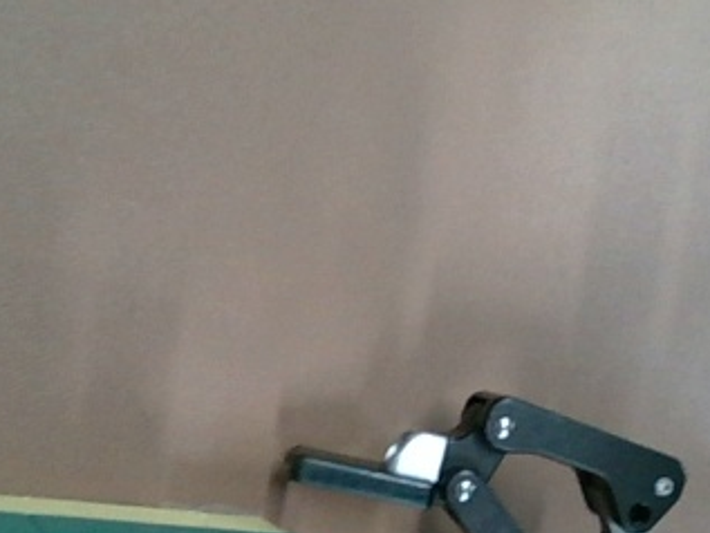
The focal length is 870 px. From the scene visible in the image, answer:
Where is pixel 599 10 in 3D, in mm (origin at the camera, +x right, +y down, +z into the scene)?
(82, -86, 299)

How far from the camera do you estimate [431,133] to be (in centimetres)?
26.0

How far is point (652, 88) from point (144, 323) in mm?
205

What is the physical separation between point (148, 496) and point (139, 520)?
0.050ft

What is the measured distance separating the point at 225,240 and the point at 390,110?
0.209 ft

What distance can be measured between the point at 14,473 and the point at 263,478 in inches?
2.51

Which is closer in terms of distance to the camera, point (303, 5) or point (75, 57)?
point (75, 57)

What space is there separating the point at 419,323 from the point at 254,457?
65 millimetres

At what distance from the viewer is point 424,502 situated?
0.710 feet

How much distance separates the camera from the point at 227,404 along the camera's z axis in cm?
22.5

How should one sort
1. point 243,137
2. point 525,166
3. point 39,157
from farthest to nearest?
1. point 525,166
2. point 243,137
3. point 39,157

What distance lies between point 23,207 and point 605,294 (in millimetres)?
196

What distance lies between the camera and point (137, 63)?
0.696 ft

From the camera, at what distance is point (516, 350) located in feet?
0.927

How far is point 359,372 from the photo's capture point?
24.8cm

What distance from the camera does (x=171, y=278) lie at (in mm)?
217

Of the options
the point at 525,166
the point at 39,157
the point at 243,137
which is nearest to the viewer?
the point at 39,157

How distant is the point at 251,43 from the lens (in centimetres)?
22.8

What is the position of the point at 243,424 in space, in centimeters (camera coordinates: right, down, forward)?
(-2.9, 4.2, 22.8)

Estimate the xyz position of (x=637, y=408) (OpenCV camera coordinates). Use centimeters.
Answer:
(10.7, 5.4, 31.8)

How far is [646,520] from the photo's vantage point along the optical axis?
21.7cm

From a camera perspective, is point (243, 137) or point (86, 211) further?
point (243, 137)

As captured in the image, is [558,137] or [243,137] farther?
[558,137]
